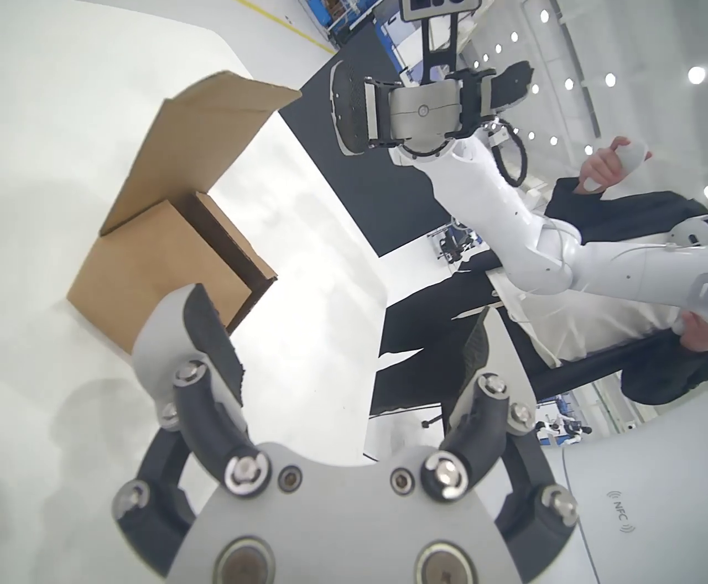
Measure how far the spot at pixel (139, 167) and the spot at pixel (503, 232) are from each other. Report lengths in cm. 48.0
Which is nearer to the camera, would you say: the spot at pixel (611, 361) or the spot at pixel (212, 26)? spot at pixel (611, 361)
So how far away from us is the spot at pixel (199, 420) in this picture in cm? 6.8
